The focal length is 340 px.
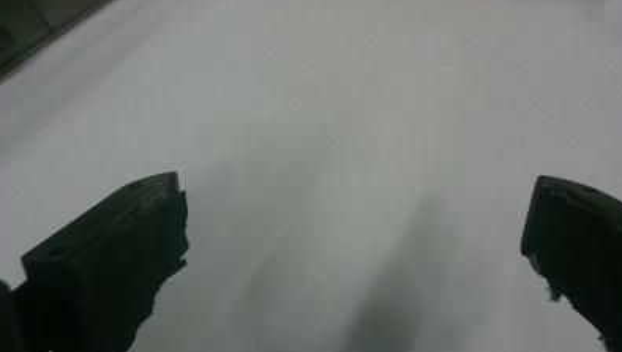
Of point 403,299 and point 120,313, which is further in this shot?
point 403,299

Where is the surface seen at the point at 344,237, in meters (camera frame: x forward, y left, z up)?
(0.138, -0.014, -0.025)

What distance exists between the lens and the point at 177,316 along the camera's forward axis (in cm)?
12.1

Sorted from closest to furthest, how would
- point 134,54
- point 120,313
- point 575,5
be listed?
point 120,313, point 134,54, point 575,5

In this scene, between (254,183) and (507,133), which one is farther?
(507,133)

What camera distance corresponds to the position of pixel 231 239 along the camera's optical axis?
0.134 metres

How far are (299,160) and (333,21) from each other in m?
0.095

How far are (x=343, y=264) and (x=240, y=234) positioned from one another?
0.042 m

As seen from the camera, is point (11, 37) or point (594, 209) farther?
point (11, 37)

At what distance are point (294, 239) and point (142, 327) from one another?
60 mm

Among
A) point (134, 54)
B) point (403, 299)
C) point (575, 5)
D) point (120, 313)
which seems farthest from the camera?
point (575, 5)

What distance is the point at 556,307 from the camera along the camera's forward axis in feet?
0.426

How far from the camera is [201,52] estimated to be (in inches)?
7.02

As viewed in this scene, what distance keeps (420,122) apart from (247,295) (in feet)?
0.368

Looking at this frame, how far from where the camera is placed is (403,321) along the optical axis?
4.89 inches

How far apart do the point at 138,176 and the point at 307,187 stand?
7.0 cm

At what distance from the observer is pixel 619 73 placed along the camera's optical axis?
192 mm

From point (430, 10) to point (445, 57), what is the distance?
0.132 ft

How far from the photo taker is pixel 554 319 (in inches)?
5.02

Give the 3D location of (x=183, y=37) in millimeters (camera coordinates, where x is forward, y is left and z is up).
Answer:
(183, 67, 74)

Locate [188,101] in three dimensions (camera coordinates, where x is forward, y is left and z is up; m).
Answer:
(0.163, 0.058, 0.035)

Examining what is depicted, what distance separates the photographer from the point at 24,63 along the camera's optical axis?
167 millimetres

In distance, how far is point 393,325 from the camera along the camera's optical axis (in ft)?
0.405
